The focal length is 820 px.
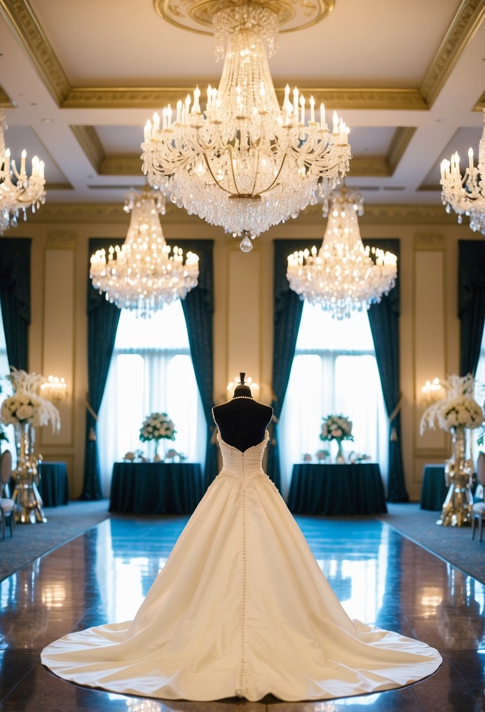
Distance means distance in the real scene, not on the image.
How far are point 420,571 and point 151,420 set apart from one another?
5638 mm

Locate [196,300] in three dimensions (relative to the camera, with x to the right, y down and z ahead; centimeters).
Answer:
(-73, -88, 1289)

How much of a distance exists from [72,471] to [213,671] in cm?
921

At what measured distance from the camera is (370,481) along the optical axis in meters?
11.5

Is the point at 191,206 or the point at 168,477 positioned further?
the point at 168,477

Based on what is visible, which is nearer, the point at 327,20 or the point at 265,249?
the point at 327,20

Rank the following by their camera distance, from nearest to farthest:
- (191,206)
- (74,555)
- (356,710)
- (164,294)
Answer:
(356,710) < (191,206) < (74,555) < (164,294)

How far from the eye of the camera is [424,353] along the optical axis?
510 inches

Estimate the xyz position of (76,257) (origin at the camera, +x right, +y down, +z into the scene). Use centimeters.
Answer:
(-266, -158, 1312)

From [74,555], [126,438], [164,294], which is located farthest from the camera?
[126,438]

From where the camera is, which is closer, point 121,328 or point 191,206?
point 191,206

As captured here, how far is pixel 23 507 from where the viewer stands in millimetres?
10234

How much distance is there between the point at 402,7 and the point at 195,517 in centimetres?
499

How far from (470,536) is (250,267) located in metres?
5.61

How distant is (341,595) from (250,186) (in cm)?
321

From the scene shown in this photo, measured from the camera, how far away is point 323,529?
10.0 m

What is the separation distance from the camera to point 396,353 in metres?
12.9

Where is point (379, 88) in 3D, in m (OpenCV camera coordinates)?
(1.51, -2.95, 8.98)

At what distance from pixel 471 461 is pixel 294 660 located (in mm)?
7046

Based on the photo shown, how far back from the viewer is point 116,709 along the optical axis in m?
3.78

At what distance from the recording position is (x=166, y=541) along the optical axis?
351 inches

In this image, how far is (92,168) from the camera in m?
11.3

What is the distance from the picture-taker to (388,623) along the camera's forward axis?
17.8ft
